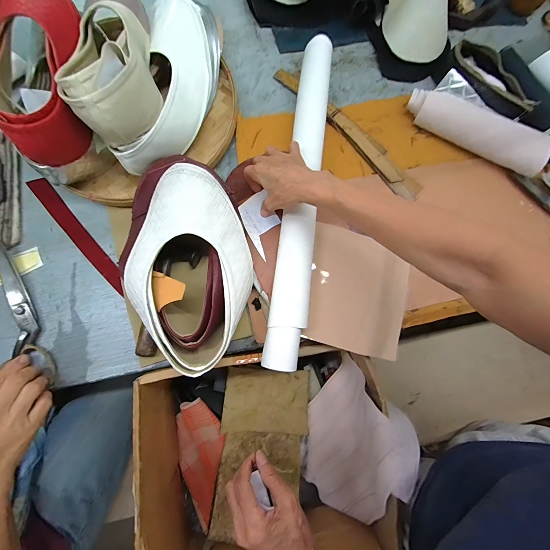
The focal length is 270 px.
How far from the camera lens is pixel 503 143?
44.9 centimetres

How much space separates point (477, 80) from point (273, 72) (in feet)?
1.14

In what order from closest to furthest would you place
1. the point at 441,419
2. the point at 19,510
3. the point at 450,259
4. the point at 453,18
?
the point at 450,259 → the point at 19,510 → the point at 453,18 → the point at 441,419

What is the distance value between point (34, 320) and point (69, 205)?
18.8 cm

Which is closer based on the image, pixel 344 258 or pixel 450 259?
pixel 450 259

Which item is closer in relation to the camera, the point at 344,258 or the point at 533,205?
the point at 344,258

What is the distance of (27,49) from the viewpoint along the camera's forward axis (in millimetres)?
463

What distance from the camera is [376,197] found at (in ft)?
0.90

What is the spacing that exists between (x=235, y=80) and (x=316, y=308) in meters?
0.44

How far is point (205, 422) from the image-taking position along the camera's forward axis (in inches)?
19.64

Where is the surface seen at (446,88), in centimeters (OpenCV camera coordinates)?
(29.9, -32.5, 46.7)

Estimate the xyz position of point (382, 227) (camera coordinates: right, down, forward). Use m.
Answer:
(0.109, -0.048, 0.271)

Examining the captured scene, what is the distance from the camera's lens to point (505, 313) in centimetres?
21.0

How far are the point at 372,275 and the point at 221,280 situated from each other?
9.36 inches

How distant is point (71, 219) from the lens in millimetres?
439

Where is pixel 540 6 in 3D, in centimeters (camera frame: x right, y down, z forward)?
(52.7, -53.2, 53.1)

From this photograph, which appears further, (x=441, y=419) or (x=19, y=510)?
(x=441, y=419)

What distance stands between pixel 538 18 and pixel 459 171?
1.246ft

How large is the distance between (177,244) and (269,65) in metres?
0.39

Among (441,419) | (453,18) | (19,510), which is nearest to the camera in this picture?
(19,510)

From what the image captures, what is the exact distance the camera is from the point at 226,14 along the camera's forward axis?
51.5 centimetres

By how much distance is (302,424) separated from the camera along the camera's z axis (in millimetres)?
529

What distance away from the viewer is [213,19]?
439mm
